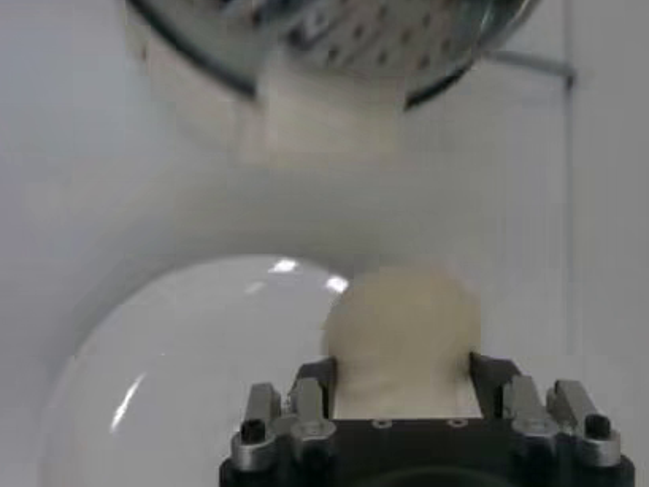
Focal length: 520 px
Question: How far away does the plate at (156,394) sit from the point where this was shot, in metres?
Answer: 0.437 m

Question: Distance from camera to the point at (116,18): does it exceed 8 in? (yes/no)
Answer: yes

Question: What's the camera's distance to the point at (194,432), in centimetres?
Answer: 44.1 cm

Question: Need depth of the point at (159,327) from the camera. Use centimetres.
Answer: 43.5 cm

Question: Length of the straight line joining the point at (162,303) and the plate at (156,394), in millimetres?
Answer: 75 mm

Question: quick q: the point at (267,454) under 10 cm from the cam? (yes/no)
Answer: no

